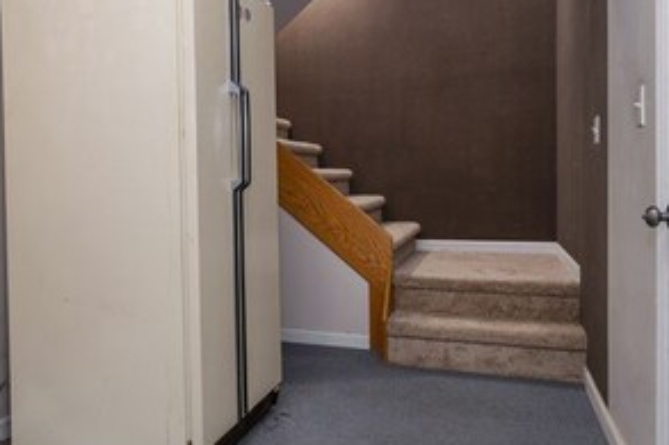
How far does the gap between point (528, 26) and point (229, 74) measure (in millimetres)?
2807

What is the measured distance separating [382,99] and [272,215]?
7.23 ft

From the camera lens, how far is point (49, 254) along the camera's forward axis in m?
2.05

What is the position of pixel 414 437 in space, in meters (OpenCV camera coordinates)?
(0.26, 0.78, 2.52)

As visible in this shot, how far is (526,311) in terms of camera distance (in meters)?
3.37

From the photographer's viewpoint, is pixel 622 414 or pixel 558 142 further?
pixel 558 142

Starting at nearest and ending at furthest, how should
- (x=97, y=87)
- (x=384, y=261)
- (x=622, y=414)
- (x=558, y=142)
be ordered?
(x=97, y=87) → (x=622, y=414) → (x=384, y=261) → (x=558, y=142)

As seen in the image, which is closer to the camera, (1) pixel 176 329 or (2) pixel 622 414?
(1) pixel 176 329

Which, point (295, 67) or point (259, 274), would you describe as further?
point (295, 67)

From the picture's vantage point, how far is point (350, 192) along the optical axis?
466 centimetres

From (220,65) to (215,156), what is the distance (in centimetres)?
31

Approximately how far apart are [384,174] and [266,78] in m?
2.17

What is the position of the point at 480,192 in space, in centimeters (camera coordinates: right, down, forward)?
(91, -21, 453)

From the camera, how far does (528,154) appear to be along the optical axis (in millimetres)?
4456

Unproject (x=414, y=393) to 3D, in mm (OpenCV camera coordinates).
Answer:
(312, 741, 2977)

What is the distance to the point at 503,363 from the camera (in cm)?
322

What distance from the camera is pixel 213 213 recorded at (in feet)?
6.86

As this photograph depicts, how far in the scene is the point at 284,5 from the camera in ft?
12.2

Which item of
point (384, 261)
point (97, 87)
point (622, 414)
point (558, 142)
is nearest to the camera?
point (97, 87)

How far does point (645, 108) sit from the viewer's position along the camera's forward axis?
1.86 metres

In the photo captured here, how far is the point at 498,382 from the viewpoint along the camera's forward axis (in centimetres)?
315

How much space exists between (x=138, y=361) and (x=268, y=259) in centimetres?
76

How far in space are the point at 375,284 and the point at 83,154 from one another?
6.24 ft
